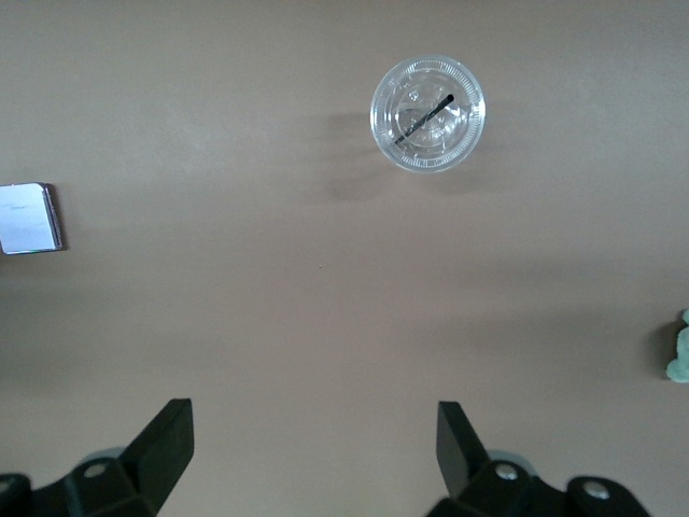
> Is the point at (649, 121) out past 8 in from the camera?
yes
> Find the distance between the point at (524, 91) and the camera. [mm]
481 mm
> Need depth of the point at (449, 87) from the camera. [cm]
35.7 cm
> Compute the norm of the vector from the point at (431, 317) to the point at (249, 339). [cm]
24.2 cm
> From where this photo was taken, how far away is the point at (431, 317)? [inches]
21.1 in
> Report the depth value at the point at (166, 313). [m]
0.555 m
